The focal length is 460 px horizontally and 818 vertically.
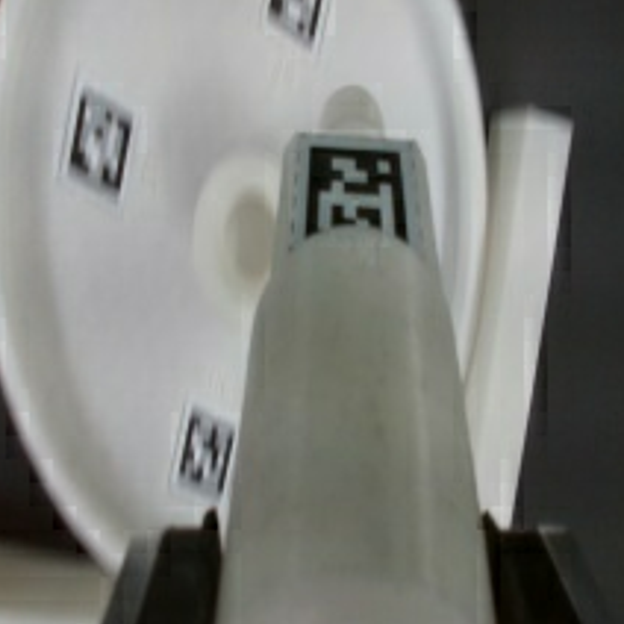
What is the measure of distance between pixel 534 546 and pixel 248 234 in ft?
0.45

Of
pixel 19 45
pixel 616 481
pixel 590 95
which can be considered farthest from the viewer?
pixel 616 481

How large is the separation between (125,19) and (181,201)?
4.4cm

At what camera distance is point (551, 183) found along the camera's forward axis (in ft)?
0.63

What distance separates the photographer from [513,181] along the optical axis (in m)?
0.19

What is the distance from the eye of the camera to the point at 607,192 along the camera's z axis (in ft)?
0.74

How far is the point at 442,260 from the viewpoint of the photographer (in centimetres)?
21.3

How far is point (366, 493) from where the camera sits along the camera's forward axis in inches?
2.60

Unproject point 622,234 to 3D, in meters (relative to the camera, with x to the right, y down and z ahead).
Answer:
(0.154, -0.022, 0.229)

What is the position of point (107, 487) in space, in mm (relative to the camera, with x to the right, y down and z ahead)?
(-85, 41, 196)

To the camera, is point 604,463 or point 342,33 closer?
point 342,33

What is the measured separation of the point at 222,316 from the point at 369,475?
13.9 cm

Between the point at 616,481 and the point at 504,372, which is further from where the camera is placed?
the point at 616,481

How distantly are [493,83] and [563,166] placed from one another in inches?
1.47

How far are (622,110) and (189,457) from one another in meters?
0.22

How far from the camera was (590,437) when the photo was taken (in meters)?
0.24

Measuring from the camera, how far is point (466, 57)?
19.0 cm

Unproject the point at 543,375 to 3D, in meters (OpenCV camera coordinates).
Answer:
(0.114, 0.018, 0.230)

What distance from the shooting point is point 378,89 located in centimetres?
19.8

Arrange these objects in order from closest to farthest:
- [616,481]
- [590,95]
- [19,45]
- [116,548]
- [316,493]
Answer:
[316,493] → [19,45] → [116,548] → [590,95] → [616,481]

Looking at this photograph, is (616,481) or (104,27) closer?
(104,27)

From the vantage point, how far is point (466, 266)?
0.21 m
